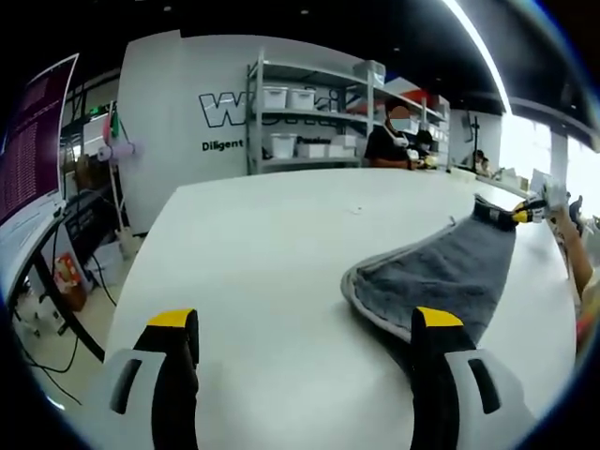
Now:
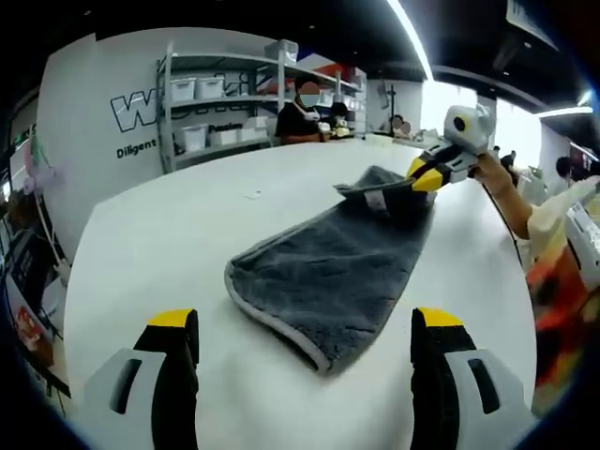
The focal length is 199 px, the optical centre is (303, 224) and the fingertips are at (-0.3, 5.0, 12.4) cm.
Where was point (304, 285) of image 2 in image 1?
[416, 302]
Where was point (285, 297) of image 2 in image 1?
[401, 310]
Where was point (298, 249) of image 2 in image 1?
[408, 269]
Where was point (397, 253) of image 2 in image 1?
[488, 285]
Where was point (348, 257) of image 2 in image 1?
[451, 283]
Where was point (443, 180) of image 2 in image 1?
[527, 219]
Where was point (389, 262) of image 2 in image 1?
[482, 292]
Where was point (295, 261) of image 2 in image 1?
[411, 279]
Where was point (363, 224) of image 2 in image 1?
[462, 254]
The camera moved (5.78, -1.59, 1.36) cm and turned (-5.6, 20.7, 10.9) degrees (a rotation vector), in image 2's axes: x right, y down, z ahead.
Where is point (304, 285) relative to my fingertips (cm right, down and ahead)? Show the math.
Same point in image 1: (416, 302)
Lens distortion: too large to triangulate
Depth ≈ 18.4 cm
Right of the camera ≈ 0.1 cm
Down from the camera ≈ 5.8 cm
Offset = (right, down, depth) − fingertips = (0.1, 5.8, 18.4) − (-0.3, 5.0, 12.4) = (0.4, 0.8, 6.0) cm
Between the fingers? no
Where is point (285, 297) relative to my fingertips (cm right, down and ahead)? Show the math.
Same point in image 1: (401, 310)
Lens distortion: too large to triangulate
Depth ≈ 16.8 cm
Right of the camera ≈ -1.6 cm
Down from the camera ≈ 6.5 cm
Offset = (right, down, depth) − fingertips = (-1.6, 6.5, 16.8) − (-0.3, 5.0, 12.4) = (-1.3, 1.5, 4.4) cm
Between the fingers? no
